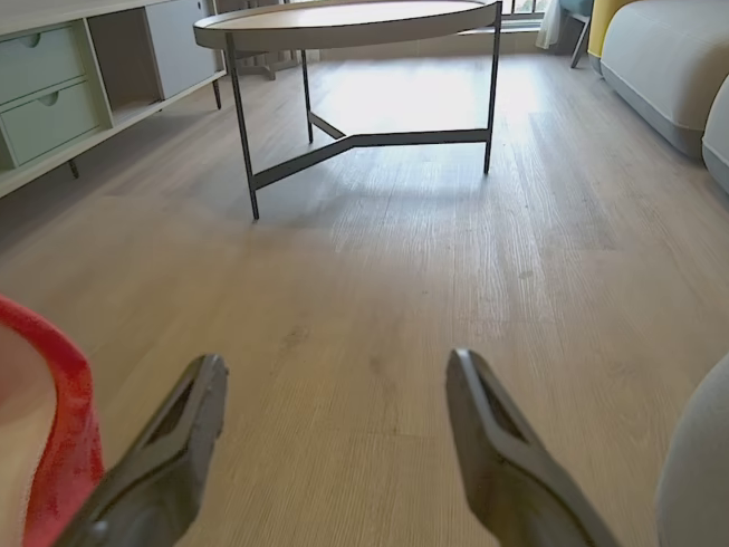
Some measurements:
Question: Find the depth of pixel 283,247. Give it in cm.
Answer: 131.7cm

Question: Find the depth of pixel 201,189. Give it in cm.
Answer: 168.0cm

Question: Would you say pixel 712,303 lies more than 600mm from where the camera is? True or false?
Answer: True

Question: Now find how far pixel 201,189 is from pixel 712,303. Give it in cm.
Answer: 134.0cm

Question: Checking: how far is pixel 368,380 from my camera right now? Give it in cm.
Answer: 89.0cm

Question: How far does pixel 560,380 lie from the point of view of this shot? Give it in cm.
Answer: 86.8cm

